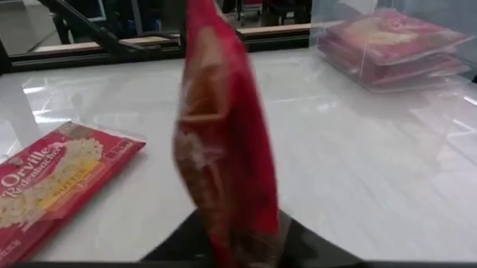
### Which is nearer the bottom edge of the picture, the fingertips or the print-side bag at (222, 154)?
The fingertips are nearer the bottom of the picture than the print-side bag at (222, 154).

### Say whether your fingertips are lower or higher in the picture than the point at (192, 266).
In the picture, the fingertips appear higher than the point at (192, 266).

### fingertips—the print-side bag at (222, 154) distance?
The fingertips are 4.9 cm from the print-side bag at (222, 154).

